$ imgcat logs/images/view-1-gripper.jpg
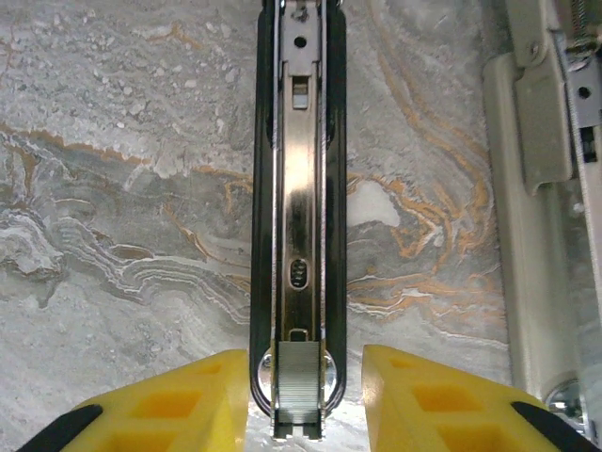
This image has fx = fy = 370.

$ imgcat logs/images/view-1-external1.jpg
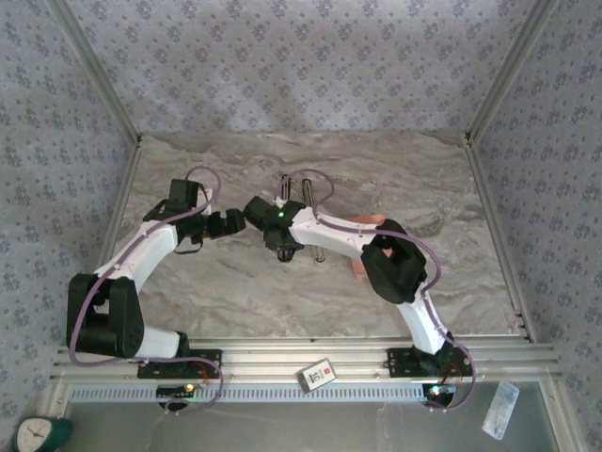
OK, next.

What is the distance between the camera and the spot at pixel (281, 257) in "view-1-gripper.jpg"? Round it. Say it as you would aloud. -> Eleven centimetres.
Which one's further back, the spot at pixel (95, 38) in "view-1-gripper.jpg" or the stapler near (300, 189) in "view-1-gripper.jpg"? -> The spot at pixel (95, 38) in "view-1-gripper.jpg".
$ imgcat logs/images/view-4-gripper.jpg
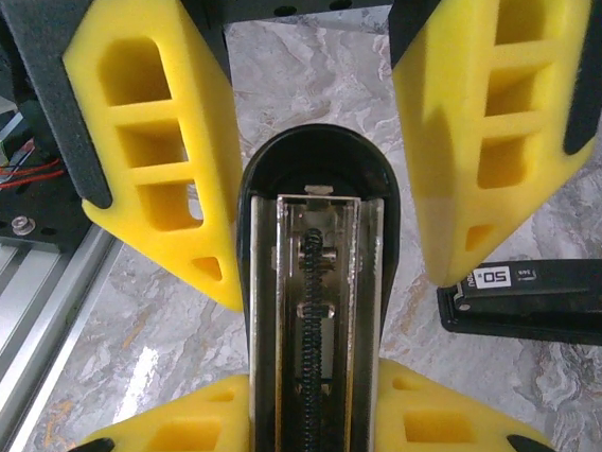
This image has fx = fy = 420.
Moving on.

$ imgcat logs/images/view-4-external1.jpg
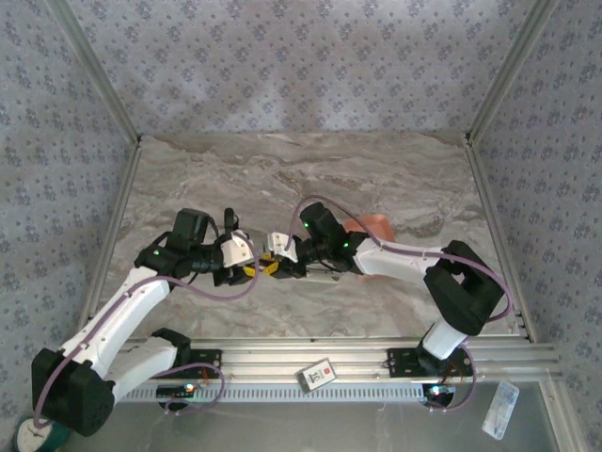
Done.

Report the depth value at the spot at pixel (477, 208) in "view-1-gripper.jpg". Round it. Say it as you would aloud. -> Fourteen centimetres.
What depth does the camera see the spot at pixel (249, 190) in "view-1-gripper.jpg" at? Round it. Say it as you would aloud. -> Fourteen centimetres.
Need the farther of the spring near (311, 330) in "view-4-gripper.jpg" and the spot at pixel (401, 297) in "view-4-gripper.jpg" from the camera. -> The spot at pixel (401, 297) in "view-4-gripper.jpg".
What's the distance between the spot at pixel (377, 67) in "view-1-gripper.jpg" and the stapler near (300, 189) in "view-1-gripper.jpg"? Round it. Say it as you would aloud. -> Six centimetres.
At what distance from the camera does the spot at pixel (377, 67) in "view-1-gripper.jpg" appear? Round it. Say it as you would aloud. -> Fourteen centimetres.
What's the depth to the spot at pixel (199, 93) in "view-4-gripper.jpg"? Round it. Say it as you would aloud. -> Seven centimetres.
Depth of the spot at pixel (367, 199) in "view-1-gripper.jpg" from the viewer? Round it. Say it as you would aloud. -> Fourteen centimetres.
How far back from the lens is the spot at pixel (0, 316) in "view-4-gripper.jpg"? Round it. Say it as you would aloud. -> Twenty-four centimetres.
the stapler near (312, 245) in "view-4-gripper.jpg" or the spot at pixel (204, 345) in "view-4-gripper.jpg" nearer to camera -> The stapler near (312, 245) in "view-4-gripper.jpg".
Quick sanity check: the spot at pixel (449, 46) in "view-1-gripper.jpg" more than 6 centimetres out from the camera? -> Yes.
